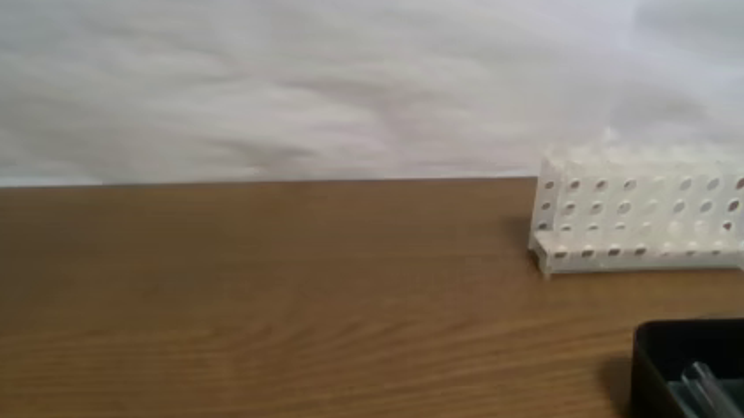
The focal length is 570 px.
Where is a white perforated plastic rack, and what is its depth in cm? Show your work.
Location: (663, 209)
Edges: (655, 150), (659, 268)
Apparent size = sqrt((659 - 655)^2 + (268 - 150)^2) = 118 px
True size: about 9.8 cm
Distance = focal length * true size / apparent size = 570 * 9.8 / 118 = 47.3 cm
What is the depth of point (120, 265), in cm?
48.3
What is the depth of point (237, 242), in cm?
51.7
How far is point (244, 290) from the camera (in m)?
0.451
